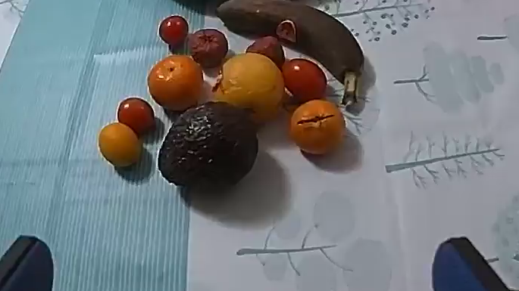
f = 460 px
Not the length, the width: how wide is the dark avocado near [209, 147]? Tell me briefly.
roughly 6.6 centimetres

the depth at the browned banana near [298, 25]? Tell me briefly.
38.1 centimetres or so.

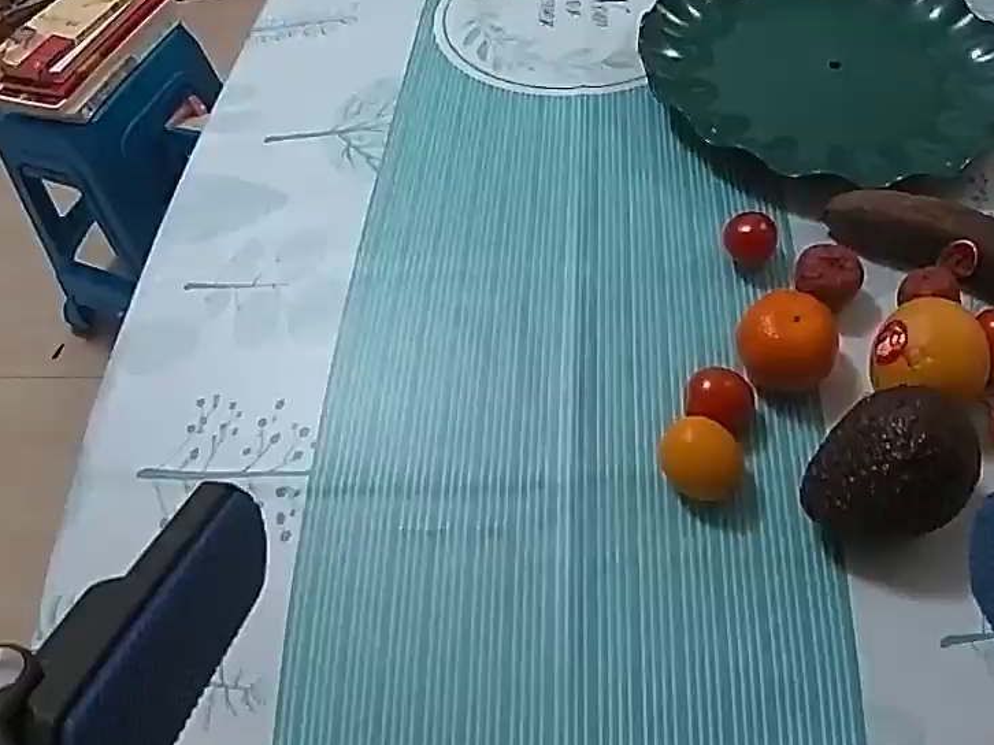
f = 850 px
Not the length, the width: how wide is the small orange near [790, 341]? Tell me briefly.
roughly 4.4 centimetres

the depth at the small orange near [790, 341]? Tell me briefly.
35.4 centimetres or so.

